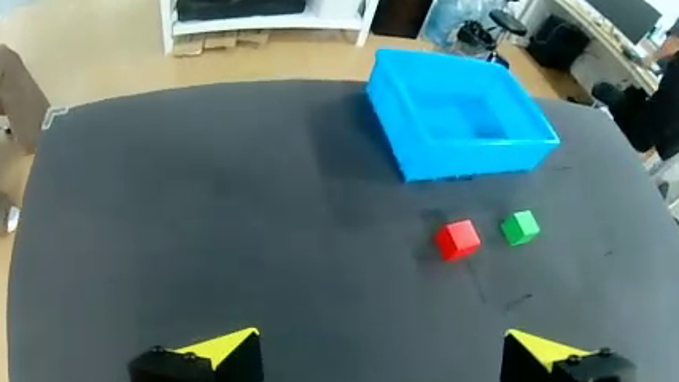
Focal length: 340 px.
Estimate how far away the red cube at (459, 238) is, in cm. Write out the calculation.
Physical size ≈ 4.2 cm
Edges: (438, 247), (477, 232)
Size in pixels = sqrt((477 - 438)^2 + (247 - 232)^2) = 42 px
Distance = focal length * physical size / size in pixels = 340 * 4.2 / 42 = 34.0 cm
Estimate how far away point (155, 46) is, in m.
1.353
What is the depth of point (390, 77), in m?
0.359
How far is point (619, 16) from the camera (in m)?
1.723
